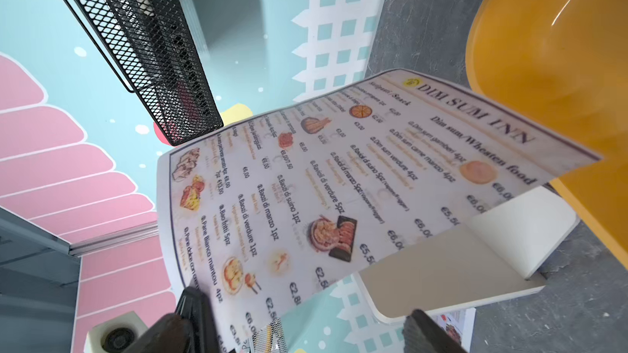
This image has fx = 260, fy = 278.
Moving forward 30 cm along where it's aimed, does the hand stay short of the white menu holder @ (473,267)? no
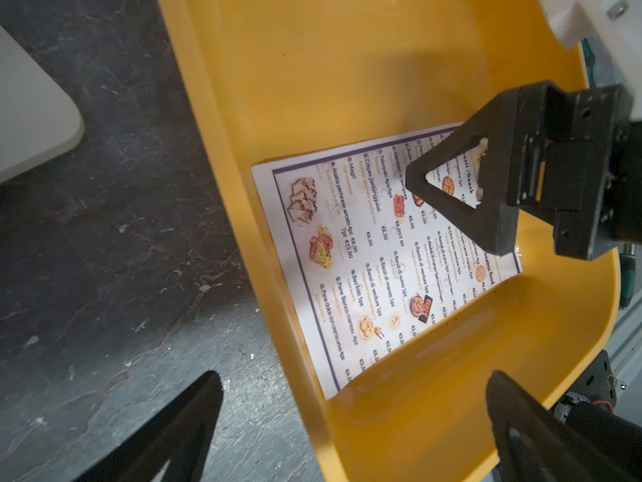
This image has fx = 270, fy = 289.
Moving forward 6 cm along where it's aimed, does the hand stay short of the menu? yes
